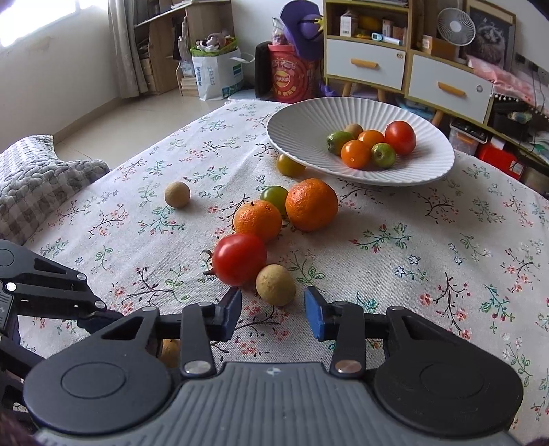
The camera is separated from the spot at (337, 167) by 9.1 inches.
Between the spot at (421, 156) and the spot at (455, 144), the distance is 38.3 inches.
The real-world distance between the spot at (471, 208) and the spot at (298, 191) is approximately 7.8 inches.
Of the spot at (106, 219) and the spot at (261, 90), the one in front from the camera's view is the spot at (106, 219).
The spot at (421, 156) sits 9.1 inches from the camera.
